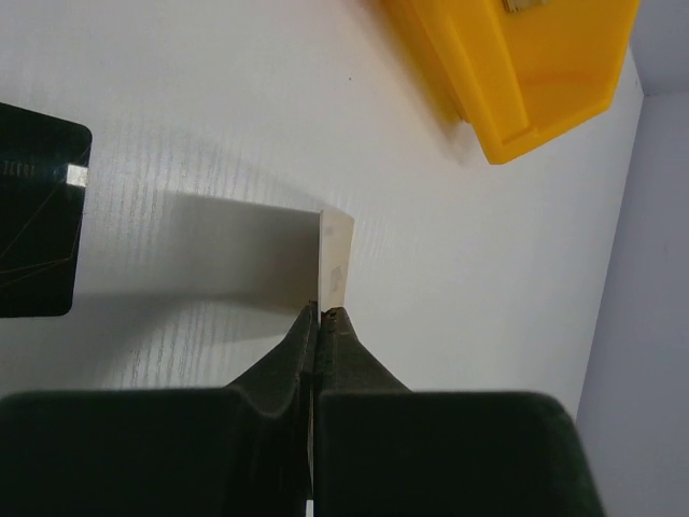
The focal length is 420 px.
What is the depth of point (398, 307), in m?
0.25
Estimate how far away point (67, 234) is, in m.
0.12
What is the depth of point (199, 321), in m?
0.15
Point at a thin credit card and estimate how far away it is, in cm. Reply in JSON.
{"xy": [44, 150], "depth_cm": 10.9}
